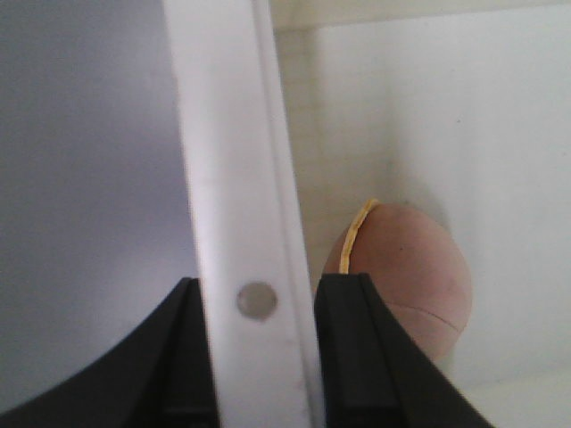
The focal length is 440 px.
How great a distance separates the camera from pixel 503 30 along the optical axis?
303mm

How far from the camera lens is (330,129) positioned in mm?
301

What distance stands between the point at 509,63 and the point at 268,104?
0.286m

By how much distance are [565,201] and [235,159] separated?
308 millimetres

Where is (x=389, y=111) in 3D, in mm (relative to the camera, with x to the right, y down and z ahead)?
(78, -57, 301)

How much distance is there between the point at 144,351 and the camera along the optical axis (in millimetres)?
79

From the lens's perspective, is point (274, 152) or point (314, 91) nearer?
point (274, 152)

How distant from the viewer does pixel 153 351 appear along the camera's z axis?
0.079 m

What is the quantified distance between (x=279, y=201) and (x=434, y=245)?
0.562ft

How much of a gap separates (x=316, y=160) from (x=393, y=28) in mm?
103

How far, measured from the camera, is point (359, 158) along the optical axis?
30.0 cm

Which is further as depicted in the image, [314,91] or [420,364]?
[314,91]

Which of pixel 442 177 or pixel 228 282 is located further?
pixel 442 177

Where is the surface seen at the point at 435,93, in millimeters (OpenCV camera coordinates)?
(109, -69, 302)

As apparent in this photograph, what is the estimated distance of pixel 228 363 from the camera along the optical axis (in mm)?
72

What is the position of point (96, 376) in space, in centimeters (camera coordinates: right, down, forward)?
(-2.9, 3.0, 7.2)

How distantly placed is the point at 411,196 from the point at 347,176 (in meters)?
0.045

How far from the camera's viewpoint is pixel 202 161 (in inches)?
3.02

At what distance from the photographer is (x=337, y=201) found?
298 millimetres

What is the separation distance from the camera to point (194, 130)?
0.254 feet
